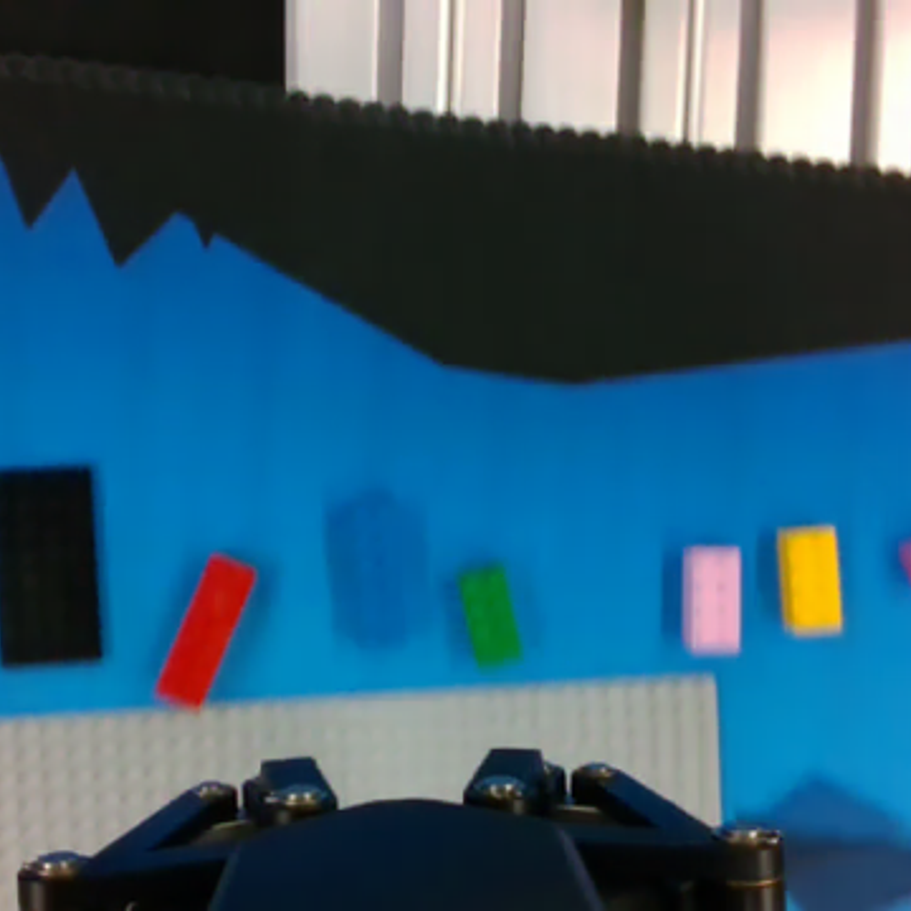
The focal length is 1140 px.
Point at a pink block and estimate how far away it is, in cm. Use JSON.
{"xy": [709, 560], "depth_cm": 38.1}
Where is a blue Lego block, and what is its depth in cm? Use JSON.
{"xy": [370, 530], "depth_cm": 38.1}
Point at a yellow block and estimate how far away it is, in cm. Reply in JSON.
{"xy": [811, 560], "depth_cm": 38.5}
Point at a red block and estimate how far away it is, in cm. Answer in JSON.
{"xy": [196, 654], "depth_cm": 37.0}
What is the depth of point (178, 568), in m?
0.38
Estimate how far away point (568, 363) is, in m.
0.38
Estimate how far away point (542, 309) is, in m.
0.38
